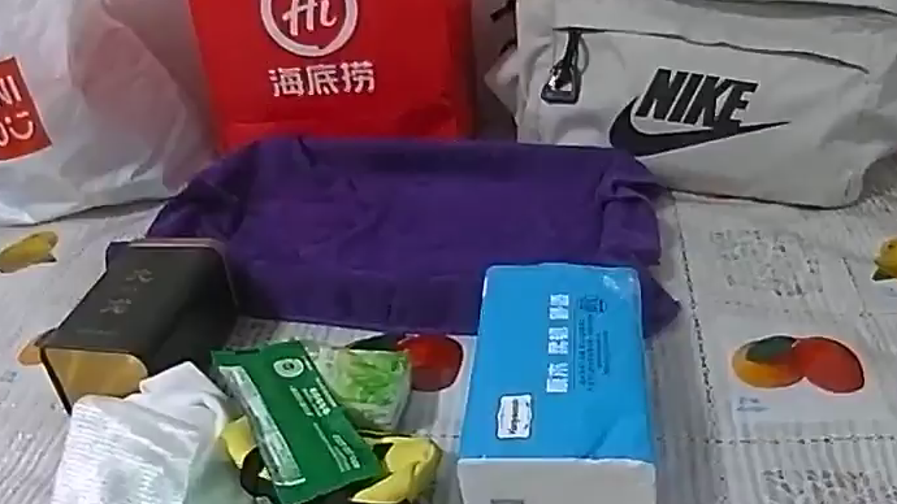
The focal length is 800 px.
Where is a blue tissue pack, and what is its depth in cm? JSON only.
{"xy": [562, 402], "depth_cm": 36.4}
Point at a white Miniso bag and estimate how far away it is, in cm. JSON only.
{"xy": [11, 57], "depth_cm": 55.9}
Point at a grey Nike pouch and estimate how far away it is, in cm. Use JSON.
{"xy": [719, 90], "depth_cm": 59.1}
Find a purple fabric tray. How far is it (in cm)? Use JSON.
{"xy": [420, 220], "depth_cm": 62.2}
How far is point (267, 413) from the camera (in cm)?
39.7
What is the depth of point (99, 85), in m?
0.60
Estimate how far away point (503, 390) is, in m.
0.38
